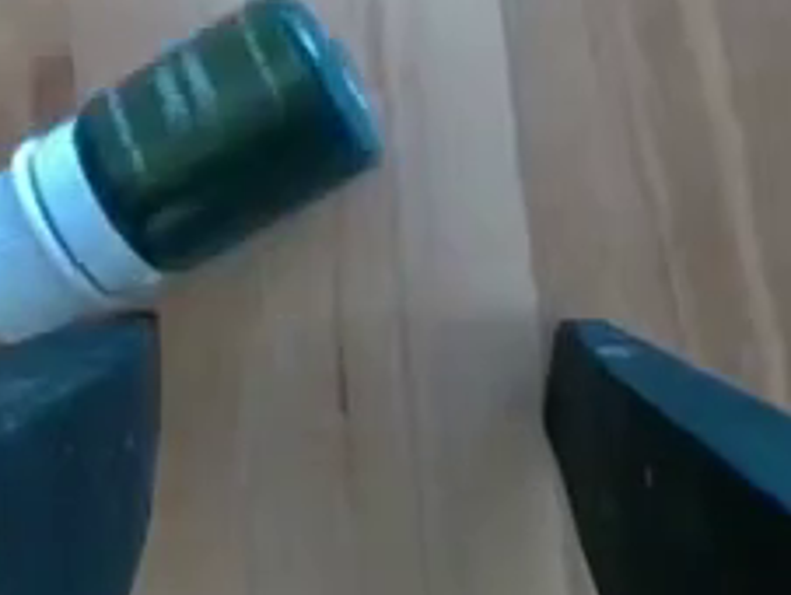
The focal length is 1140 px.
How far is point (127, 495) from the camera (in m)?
0.09
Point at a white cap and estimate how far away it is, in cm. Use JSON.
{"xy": [40, 267], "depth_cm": 11.1}
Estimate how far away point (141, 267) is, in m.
0.11
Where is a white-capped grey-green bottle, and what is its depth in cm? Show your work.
Location: (225, 134)
Edges: (77, 109), (169, 270)
Size in the image = √((169 − 77)² + (270 − 109)²) = 185 px
True size ≈ 1.8 cm
Depth = focal length × true size / size in the image = 1140 × 1.8 / 185 = 11.1 cm
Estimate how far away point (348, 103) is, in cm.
10.5
